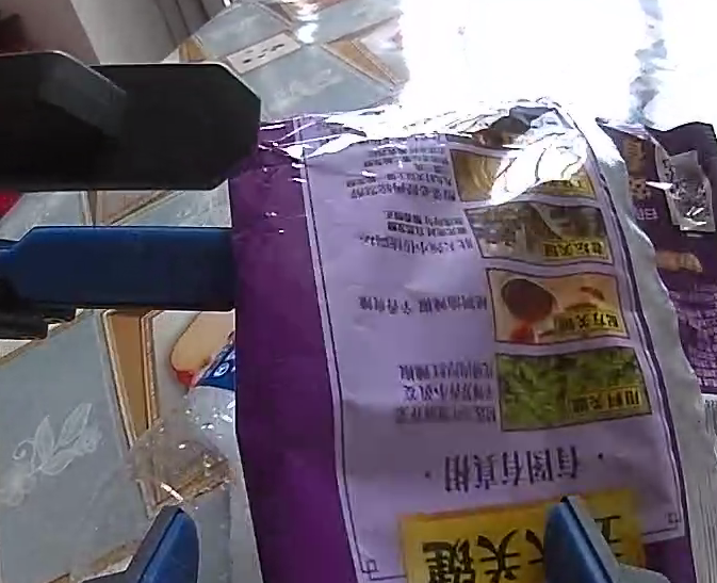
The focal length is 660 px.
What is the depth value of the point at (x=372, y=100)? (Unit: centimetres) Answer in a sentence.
The estimated depth of the point at (x=372, y=100) from the camera is 41.1 cm.
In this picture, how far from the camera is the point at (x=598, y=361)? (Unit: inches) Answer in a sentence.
Looking through the camera, the point at (x=598, y=361) is about 4.7 in away.
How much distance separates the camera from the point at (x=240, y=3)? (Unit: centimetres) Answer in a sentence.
The distance between the lens and the point at (x=240, y=3) is 68.1 cm.
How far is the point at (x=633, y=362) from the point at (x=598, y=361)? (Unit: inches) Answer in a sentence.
The segment joining the point at (x=633, y=362) and the point at (x=598, y=361) has a length of 0.3 in.
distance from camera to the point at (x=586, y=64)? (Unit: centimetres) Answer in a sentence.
The camera sees the point at (x=586, y=64) at a depth of 38.1 cm.
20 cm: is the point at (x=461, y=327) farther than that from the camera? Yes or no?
No.
